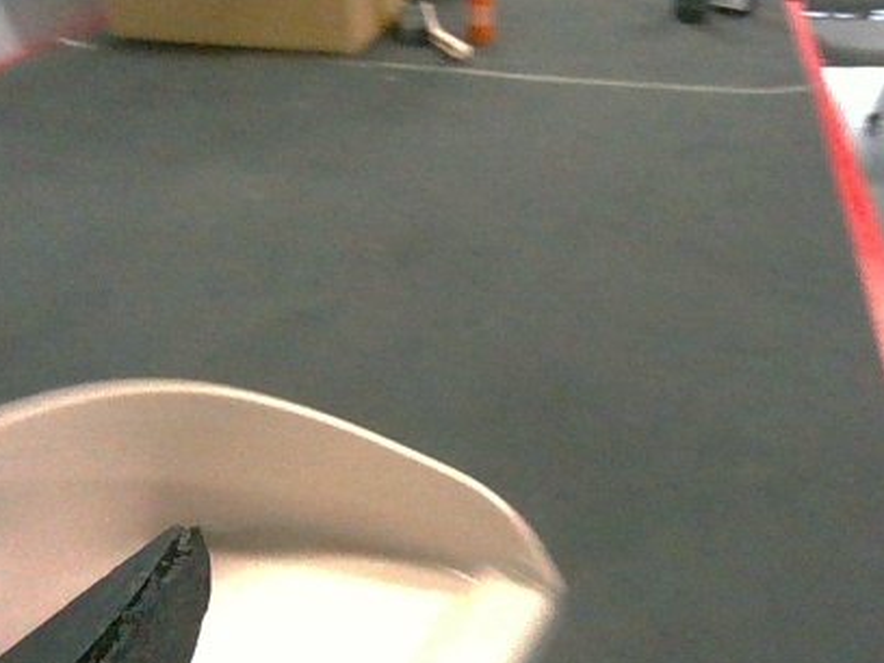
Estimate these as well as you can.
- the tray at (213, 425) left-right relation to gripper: left
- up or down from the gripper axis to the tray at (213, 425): down
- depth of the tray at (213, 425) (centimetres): 26.5
